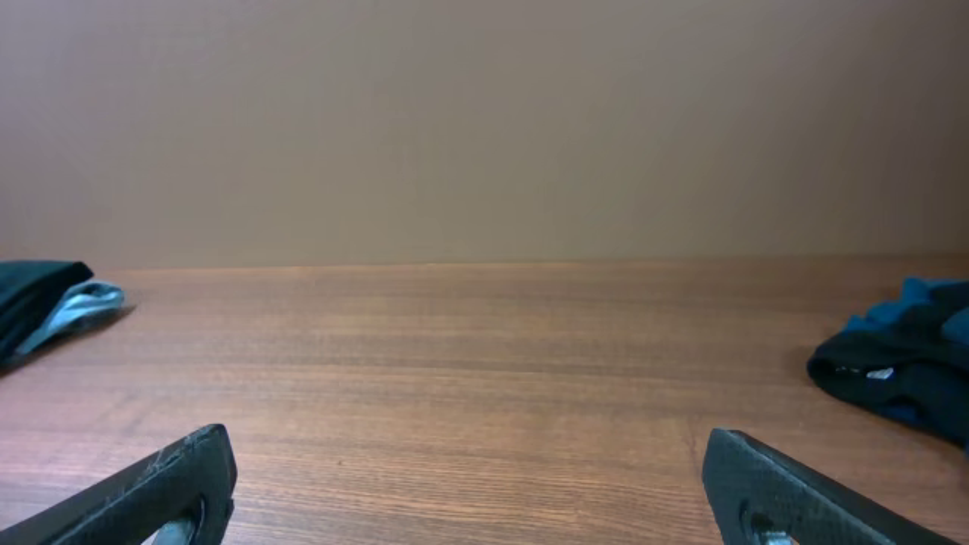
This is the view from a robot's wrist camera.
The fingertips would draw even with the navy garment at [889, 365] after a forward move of 0.214 m.
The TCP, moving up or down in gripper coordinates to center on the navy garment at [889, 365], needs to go 0.131 m down.
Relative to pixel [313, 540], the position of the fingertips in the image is higher.
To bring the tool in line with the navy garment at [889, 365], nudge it right.
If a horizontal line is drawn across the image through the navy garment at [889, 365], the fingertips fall below it.
